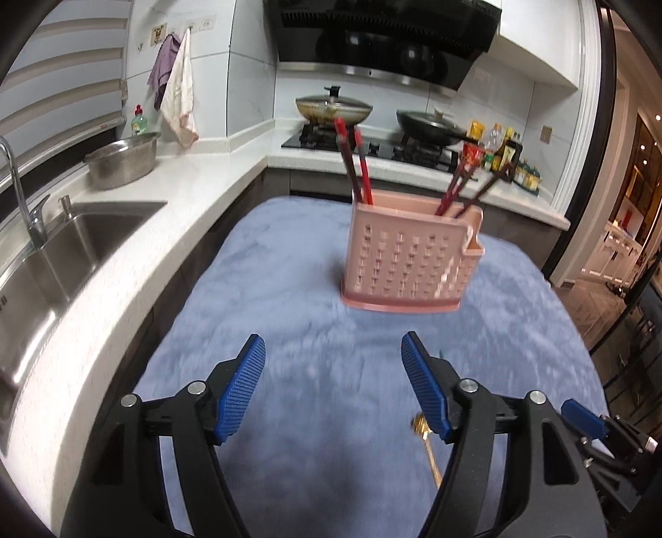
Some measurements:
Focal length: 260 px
Operator: From the camera, how far is the spot at [496, 369]?
Robot: roughly 27.0 cm
Operator: What's the depth of the spot at [275, 206] in this frame?
Robot: roughly 57.7 cm
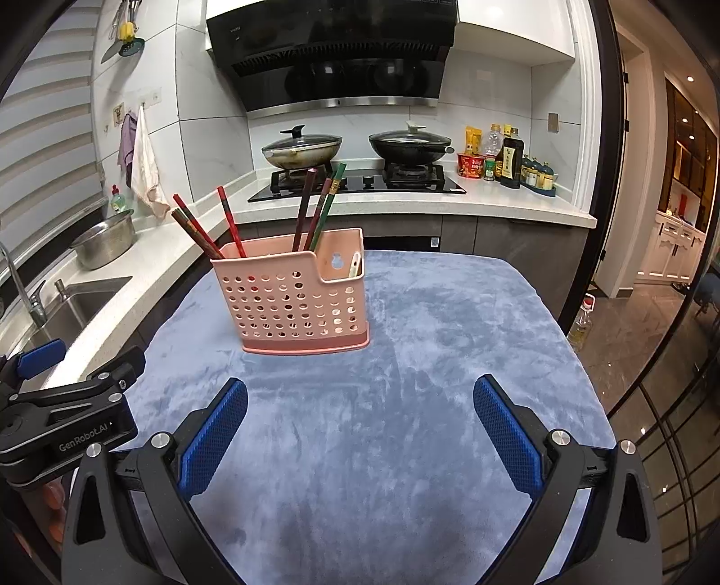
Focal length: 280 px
Operator: From the camera, how far is the spot at [270, 160]?
Robot: roughly 92.7 cm
Operator: What's the depth of the spot at [507, 281] in this frame?
Robot: roughly 48.4 cm
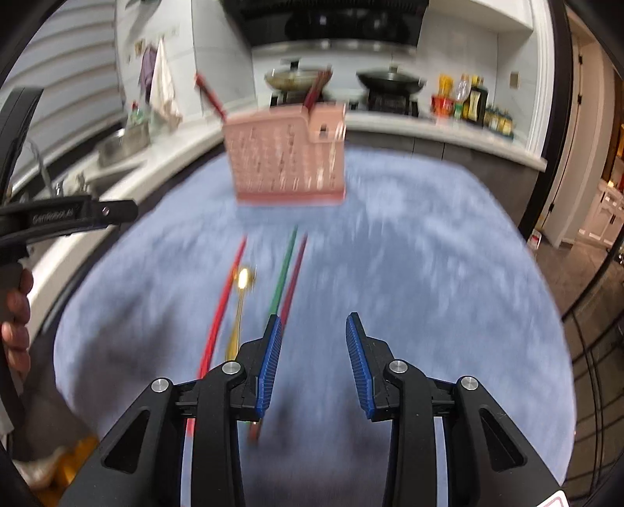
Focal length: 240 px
Operator: From the camera, how far is the spot at [458, 253]?
Robot: roughly 26.4 cm
Operator: What's the depth of the spot at [355, 279] in this frame?
Robot: roughly 25.2 cm
